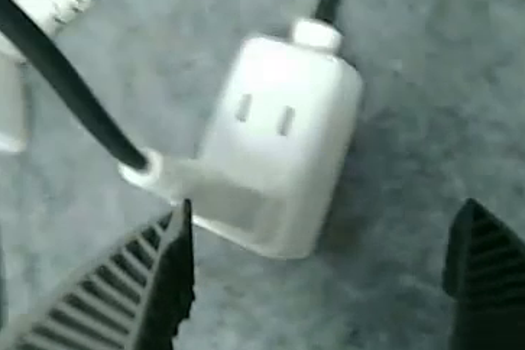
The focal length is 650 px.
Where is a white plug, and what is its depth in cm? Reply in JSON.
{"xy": [258, 184], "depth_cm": 15.1}
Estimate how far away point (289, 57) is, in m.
0.156
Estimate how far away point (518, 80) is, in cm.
14.6
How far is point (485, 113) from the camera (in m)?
0.148
